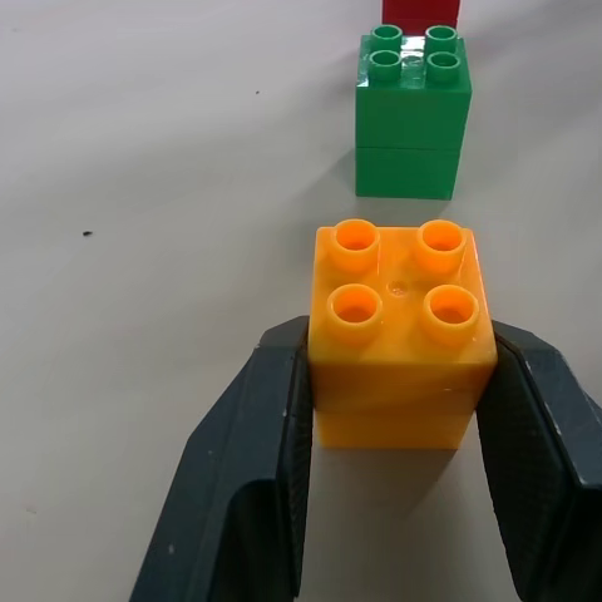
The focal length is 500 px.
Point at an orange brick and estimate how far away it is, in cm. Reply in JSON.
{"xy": [398, 339], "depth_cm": 8.2}
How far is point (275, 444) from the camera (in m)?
0.062
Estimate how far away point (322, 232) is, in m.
0.094
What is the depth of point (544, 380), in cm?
7.2
